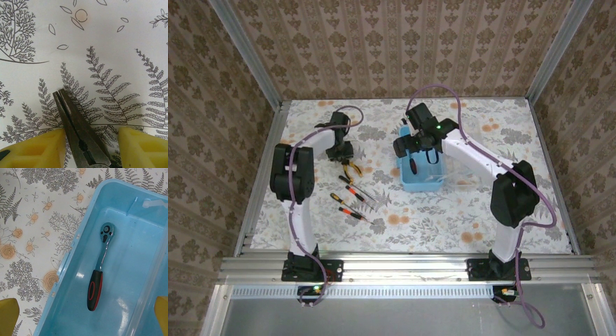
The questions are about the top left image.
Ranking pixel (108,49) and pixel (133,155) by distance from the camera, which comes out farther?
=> Pixel (108,49), I'd say.
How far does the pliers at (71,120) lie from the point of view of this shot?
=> About 8.5 cm.
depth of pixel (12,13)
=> Pixel (12,13) sits about 8.4 cm away.
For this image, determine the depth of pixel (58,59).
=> I'd estimate 8.7 cm.
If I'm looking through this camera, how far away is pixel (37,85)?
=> It's roughly 9.1 cm from the lens.
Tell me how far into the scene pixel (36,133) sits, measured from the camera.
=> It's about 9.7 cm away.
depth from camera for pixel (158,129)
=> Its depth is about 9.0 cm.
